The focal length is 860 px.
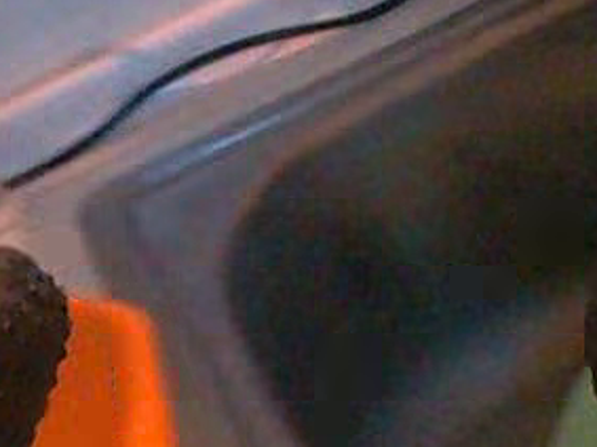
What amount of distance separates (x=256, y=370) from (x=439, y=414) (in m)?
0.171

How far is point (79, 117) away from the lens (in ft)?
1.387

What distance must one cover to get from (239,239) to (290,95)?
9.7 centimetres

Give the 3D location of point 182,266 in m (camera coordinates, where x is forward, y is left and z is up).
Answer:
(0.327, 0.045, -0.017)

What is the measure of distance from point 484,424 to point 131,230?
0.637 ft

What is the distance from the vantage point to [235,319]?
0.984 ft

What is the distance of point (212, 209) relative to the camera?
35.3cm

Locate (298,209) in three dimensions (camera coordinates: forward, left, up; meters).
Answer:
(0.368, 0.001, 0.005)

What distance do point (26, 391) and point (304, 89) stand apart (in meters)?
0.330

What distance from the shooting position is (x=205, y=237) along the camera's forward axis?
13.38 inches

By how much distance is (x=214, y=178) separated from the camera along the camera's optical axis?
1.213ft

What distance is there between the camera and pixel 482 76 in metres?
0.401

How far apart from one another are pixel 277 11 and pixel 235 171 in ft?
0.368

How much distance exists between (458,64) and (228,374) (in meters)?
0.202

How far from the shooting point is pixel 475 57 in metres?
0.399

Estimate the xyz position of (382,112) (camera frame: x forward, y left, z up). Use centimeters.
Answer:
(39.0, -3.8, 5.0)

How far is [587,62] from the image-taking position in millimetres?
415

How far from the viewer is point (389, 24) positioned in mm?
437
